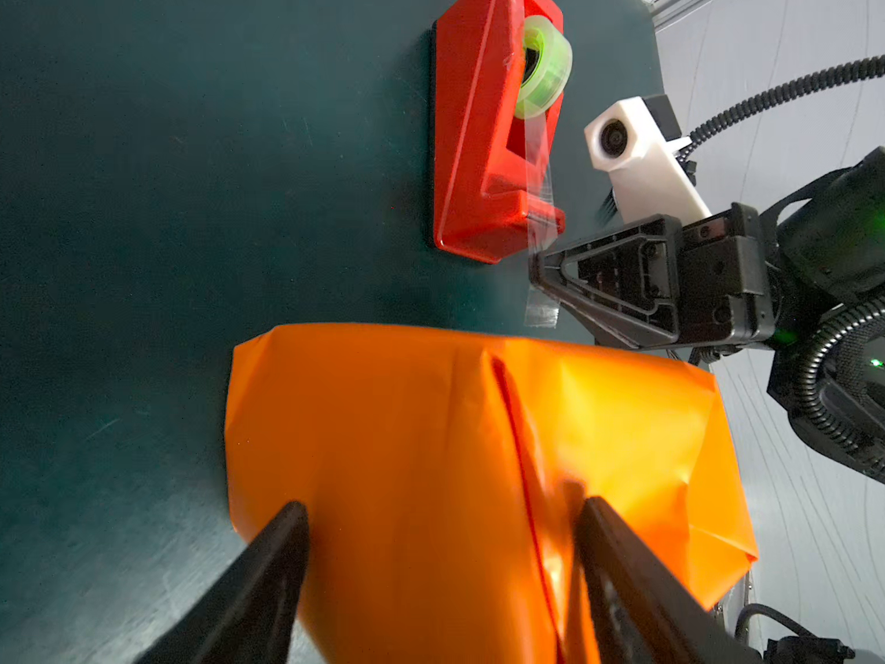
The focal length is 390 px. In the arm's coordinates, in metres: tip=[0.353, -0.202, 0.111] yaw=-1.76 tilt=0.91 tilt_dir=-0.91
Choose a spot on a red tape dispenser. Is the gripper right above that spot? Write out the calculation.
Red tape dispenser: pixel (478, 149)
Going straight down, the gripper lands at: (437, 531)
Gap right in the picture: about 0.086 m
Gap up in the picture: about 0.155 m
Picture right, in the arm's axes = (cos(yaw), sin(yaw)) = (cos(-1.76), sin(-1.76)) = (-0.188, -0.982)
Picture up, in the arm's axes = (-sin(yaw), cos(yaw)) = (0.982, -0.188)
Move = gap right * picture right + gap up * picture up = 0.086 * (-0.188, -0.982) + 0.155 * (0.982, -0.188) = (0.136, -0.114) m
Target = tip + move = (0.353, -0.202) + (0.136, -0.114) = (0.489, -0.316) m
Length of the move = sqrt(0.136^2 + (-0.114)^2) = 0.177 m
Lined up (within 0.02 m)? 0.177 >= 0.02, so no
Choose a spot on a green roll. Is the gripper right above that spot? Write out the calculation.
Green roll: pixel (544, 65)
Going straight down, the gripper lands at: (437, 531)
Gap right in the picture: about 0.104 m
Gap up in the picture: about 0.193 m
Picture right, in the arm's axes = (cos(yaw), sin(yaw)) = (cos(-1.76), sin(-1.76)) = (-0.188, -0.982)
Picture up, in the arm's axes = (-sin(yaw), cos(yaw)) = (0.982, -0.188)
Move = gap right * picture right + gap up * picture up = 0.104 * (-0.188, -0.982) + 0.193 * (0.982, -0.188) = (0.170, -0.138) m
Target = tip + move = (0.353, -0.202) + (0.170, -0.138) = (0.523, -0.340) m
Length of the move = sqrt(0.170^2 + (-0.138)^2) = 0.219 m
Lined up (within 0.02 m)? 0.219 >= 0.02, so no
